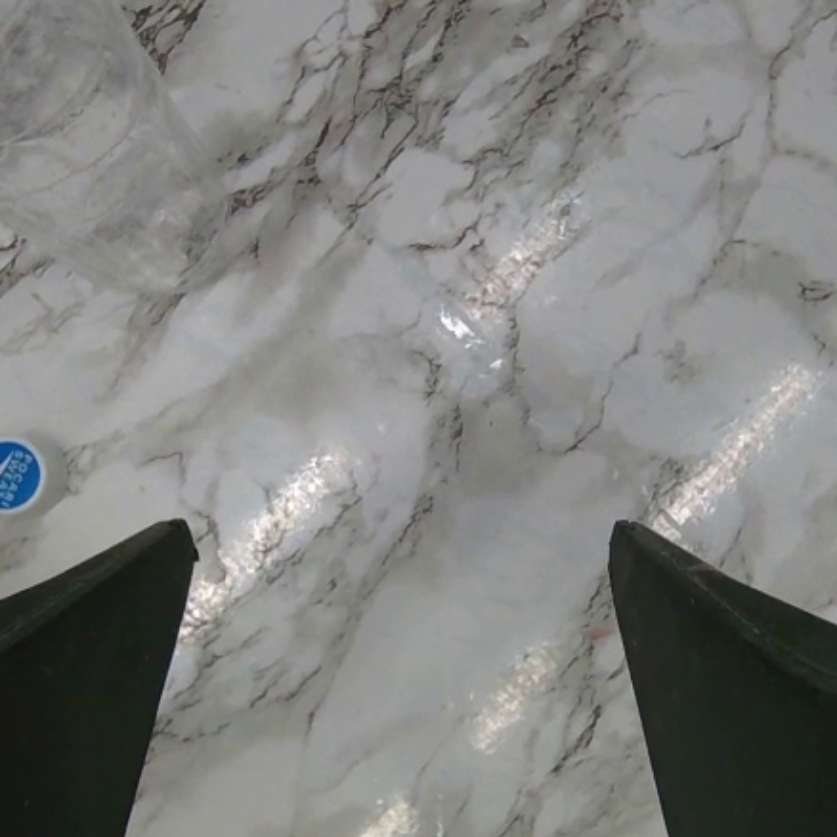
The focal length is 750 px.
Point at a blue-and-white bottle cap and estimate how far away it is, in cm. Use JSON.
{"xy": [18, 469], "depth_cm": 26.6}
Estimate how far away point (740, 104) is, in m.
0.292
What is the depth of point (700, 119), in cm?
29.2
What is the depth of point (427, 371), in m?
0.285
